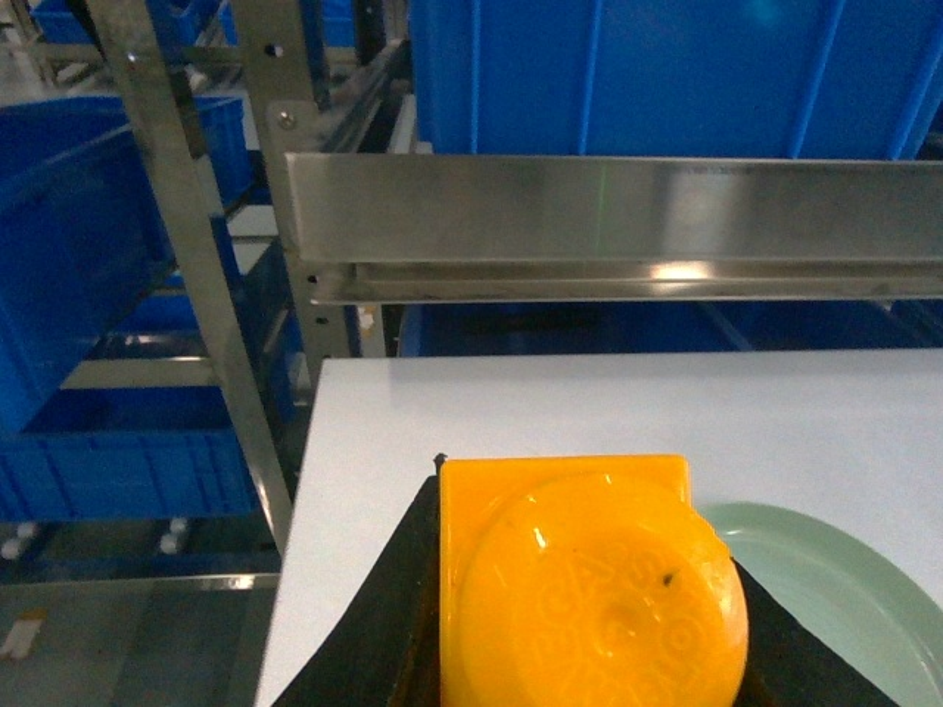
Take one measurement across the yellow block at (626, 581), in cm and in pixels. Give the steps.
Physical span ~ 3.2 cm
Edges: (441, 581), (740, 581)
Span in the image = 740 - 441 = 299 px
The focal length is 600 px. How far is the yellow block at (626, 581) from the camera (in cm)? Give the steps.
Distance = focal length * physical span / span in the image = 600 * 3.2 / 299 = 6.4 cm
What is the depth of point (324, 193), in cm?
35.0
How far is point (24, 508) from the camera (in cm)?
87.1
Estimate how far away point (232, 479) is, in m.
0.872
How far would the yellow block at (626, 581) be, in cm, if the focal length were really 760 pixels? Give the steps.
Distance = focal length * physical span / span in the image = 760 * 3.2 / 299 = 8.1 cm
